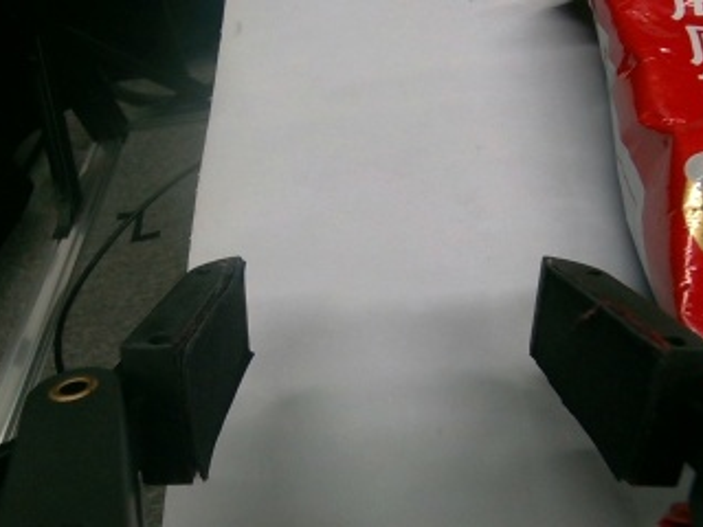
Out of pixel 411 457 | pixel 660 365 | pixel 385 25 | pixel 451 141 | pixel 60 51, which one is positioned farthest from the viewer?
pixel 60 51

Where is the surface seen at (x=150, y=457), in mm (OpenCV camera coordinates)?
(-30, 29, 70)

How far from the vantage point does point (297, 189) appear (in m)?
0.164

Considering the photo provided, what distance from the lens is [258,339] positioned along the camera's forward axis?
13.3cm

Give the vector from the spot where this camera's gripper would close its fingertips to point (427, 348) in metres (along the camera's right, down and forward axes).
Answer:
(0.012, 0.015, 0.011)

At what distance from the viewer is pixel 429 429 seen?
0.113 m

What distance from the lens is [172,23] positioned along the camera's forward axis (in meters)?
1.216

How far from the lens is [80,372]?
67mm

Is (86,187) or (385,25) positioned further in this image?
(86,187)

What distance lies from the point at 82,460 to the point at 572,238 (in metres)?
0.129

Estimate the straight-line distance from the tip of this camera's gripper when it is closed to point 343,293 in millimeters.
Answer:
26

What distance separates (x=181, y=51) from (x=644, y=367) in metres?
1.409

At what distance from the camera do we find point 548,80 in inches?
7.01

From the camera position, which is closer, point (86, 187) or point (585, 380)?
point (585, 380)

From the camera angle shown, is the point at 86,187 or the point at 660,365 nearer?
the point at 660,365

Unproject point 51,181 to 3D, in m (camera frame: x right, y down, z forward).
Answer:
(-0.760, -0.209, 1.190)

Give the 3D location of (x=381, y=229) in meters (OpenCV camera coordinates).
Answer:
(0.009, -0.011, 0.149)

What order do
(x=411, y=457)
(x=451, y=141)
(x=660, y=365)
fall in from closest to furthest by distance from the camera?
(x=660, y=365) → (x=411, y=457) → (x=451, y=141)

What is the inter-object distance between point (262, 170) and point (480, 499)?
0.125 m

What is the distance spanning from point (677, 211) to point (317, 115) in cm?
12.8

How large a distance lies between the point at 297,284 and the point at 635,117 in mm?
100

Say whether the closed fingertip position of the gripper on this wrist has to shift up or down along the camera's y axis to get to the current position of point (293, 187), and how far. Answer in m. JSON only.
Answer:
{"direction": "up", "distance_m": 0.034}

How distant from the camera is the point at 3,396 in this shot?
855 mm

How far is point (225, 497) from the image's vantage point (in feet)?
0.360

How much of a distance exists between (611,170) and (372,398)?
0.103 metres

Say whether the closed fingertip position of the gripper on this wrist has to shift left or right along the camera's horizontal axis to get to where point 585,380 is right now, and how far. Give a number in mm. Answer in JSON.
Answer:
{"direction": "right", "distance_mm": 31}

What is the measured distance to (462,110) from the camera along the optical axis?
0.574 feet
